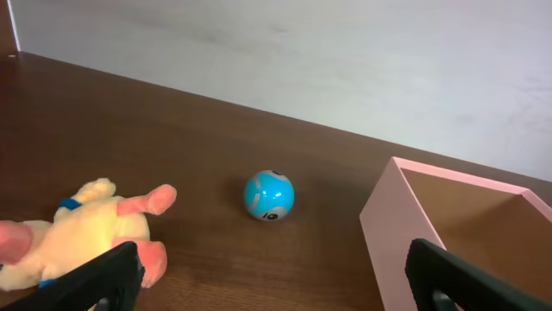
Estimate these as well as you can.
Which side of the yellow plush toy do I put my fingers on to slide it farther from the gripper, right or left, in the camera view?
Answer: right
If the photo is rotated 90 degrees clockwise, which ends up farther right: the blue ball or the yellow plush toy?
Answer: the blue ball
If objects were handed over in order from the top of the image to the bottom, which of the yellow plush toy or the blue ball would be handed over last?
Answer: the yellow plush toy
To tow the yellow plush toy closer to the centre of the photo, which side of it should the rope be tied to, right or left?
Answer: right
